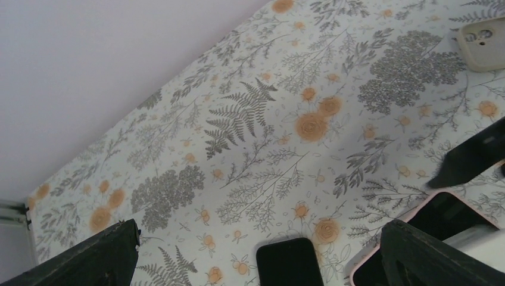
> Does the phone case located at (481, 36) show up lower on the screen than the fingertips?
No.
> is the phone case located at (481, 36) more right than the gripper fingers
Yes.
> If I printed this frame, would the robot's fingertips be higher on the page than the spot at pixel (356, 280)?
Yes.
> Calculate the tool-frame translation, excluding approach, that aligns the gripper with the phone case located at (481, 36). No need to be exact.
Right by 30 centimetres, up by 6 centimetres.
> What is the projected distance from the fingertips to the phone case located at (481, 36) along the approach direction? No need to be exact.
31 centimetres.
